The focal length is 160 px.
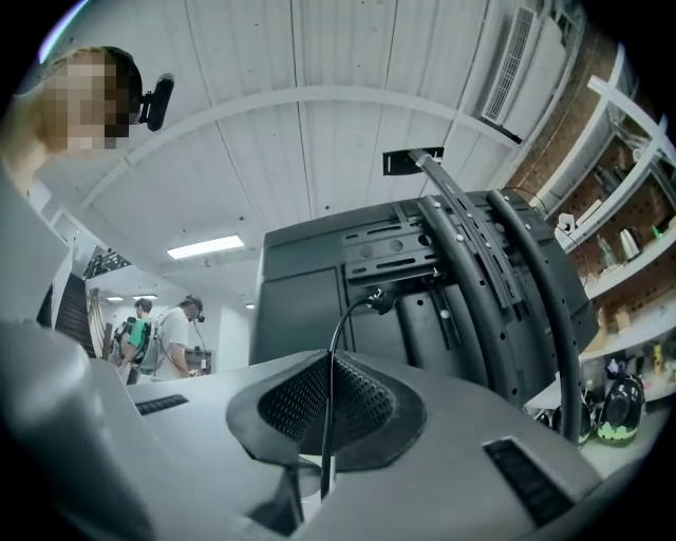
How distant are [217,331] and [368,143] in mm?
4394

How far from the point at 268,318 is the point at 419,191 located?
2.367 meters

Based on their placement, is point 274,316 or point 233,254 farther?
point 233,254

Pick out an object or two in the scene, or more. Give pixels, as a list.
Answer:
- thin black cable (330,402)

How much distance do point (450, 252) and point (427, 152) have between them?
47.3 cm

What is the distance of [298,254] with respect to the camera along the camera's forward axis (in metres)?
0.500

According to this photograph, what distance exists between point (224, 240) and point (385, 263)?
6.525ft

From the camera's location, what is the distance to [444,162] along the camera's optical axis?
1.489 metres

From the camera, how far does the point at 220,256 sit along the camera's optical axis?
2440 millimetres

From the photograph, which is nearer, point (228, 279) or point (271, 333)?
point (271, 333)

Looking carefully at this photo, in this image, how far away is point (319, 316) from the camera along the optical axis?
1.269 feet

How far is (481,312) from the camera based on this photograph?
0.202 m

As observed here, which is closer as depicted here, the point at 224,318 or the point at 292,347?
the point at 292,347

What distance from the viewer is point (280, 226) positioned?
2188mm

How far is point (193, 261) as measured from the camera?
2.256 metres

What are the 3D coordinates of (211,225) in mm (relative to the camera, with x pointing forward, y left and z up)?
(1899, 1754, 671)

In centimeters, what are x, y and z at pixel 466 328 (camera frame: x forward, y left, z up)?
(26.3, -26.6, -11.3)

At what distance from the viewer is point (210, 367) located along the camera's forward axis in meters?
2.671
